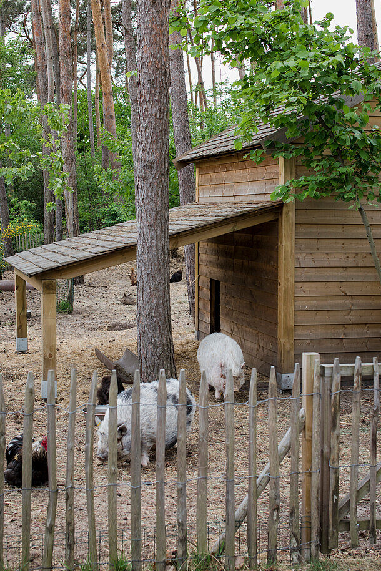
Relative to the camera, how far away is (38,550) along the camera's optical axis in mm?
3806

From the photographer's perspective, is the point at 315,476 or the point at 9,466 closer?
the point at 315,476

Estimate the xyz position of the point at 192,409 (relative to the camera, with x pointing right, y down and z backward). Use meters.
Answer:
(0.02, 1.28, -5.95)

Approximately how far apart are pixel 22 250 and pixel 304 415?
2110cm

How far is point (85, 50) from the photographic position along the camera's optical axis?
111 ft

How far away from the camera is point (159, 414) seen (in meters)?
3.51

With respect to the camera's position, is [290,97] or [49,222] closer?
[290,97]

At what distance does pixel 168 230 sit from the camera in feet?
22.5

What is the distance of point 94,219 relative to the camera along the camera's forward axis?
23714mm

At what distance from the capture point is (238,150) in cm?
821

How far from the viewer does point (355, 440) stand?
371 cm

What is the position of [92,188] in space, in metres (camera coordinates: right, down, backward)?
(-4.12, -4.08, -24.10)

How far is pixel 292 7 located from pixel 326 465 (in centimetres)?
548

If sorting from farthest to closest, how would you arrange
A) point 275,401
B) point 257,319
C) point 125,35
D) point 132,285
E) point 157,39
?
point 132,285 > point 125,35 > point 257,319 > point 157,39 > point 275,401

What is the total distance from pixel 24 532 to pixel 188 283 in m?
10.4

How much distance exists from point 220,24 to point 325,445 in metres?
5.24

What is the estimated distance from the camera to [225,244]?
1063cm

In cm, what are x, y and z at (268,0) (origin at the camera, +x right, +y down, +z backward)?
(96, -347, -694)

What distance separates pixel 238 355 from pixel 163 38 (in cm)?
418

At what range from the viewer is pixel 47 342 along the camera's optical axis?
716 cm

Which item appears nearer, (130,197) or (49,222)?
(130,197)

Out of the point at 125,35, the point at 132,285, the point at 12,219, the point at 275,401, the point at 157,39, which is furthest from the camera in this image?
the point at 12,219

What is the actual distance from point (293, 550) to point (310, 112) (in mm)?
4824
